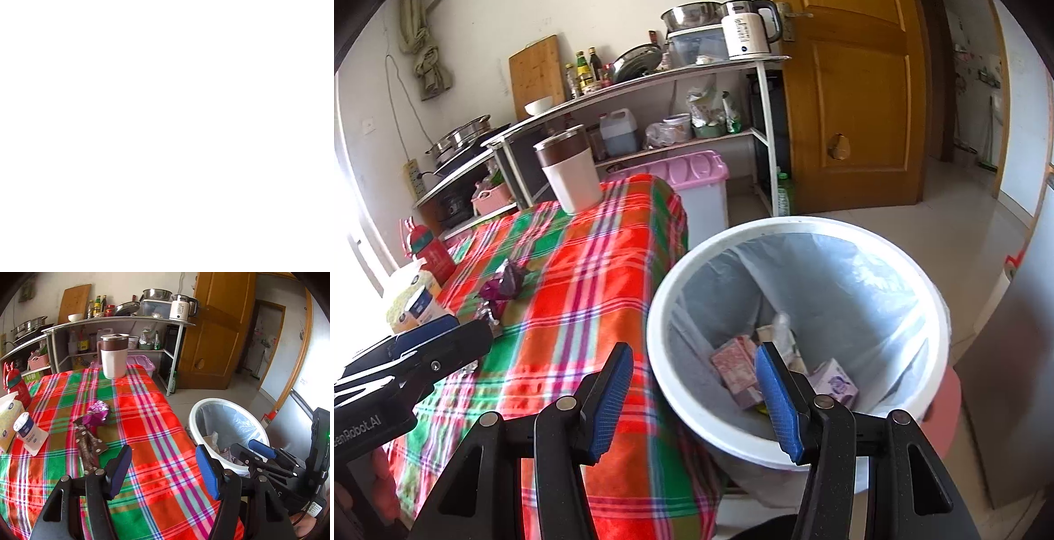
Estimate the true distance between pixel [95, 336] and the foil ball at [98, 414]. (Unit: metres) A rough figure will do.
Answer: 1.11 metres
Less than 0.087 metres from the camera: is that where the foil ball at [98, 414] is? Write 1 for yes and 0 for no.
Answer: 0
Range to the table at [157, 420], in metres? A rough figure will do.
Answer: 0.26 metres
How far do you reckon pixel [85, 378] is from the table at [157, 420], in metres? A rough figure will do.
Answer: 0.29 metres
Out of pixel [252, 397] and pixel [95, 336], which one is the farther away?
Answer: Pixel [252, 397]
Which one is deeper in the image, pixel [210, 338] or pixel [132, 378]?
Answer: Pixel [210, 338]
